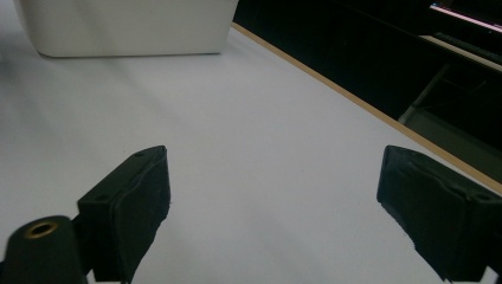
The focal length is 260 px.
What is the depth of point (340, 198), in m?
0.255
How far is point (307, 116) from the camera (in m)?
0.370
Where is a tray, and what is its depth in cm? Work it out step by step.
Pixel: (124, 27)
Edge pixels: (25, 28), (229, 28)
Size in the image = 229 − 25 = 204 px
Physical size ≈ 25.8 cm
Depth = focal length × physical size / size in the image = 260 × 25.8 / 204 = 32.9 cm
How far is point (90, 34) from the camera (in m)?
0.296
